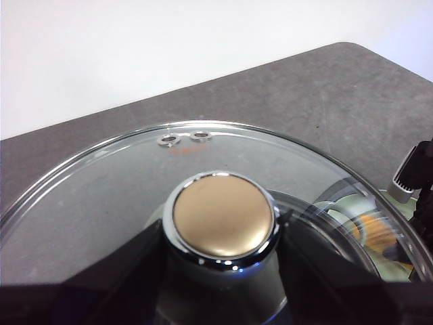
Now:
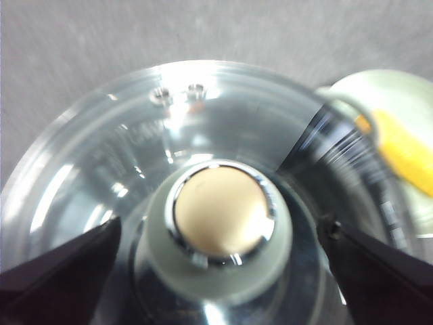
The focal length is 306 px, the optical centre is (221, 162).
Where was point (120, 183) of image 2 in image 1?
hidden
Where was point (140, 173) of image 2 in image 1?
hidden
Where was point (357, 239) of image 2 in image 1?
on the gripper
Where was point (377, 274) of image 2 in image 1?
on the gripper
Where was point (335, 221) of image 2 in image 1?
on the gripper
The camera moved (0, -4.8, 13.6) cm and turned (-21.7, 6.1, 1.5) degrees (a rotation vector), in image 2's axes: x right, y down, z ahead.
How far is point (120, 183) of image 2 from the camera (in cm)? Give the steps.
In image 1: hidden, so can't triangulate
Estimated depth ≈ 23.7 cm
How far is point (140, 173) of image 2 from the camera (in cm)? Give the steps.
In image 1: hidden, so can't triangulate
Estimated depth ≈ 24.4 cm
